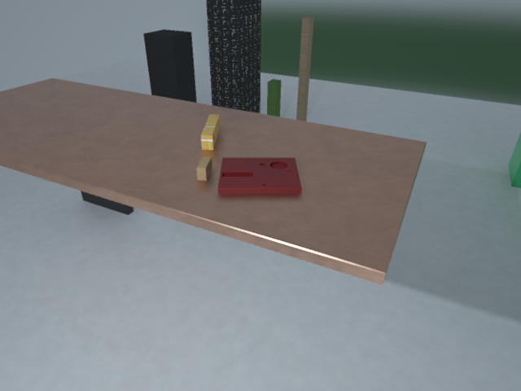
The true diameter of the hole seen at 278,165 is 4.7 cm.
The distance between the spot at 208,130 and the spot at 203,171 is 22.6 cm.
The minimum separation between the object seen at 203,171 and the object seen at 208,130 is 12.0 cm.
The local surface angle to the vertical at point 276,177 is 90 degrees.
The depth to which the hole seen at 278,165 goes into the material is 0.8 cm.
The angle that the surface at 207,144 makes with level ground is 90 degrees.
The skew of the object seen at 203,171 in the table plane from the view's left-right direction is 83 degrees.
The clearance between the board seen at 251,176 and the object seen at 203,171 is 2.5 cm.
